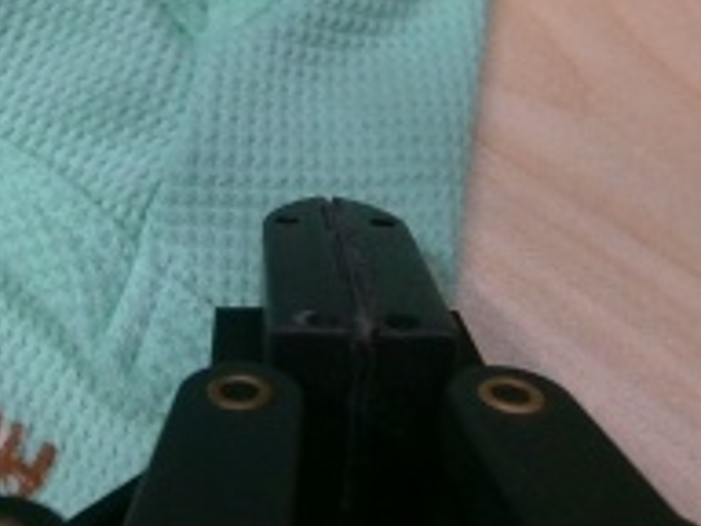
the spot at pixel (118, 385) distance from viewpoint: 8.8 centimeters
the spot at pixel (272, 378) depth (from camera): 7.0 centimeters
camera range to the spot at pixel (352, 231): 8.9 centimeters
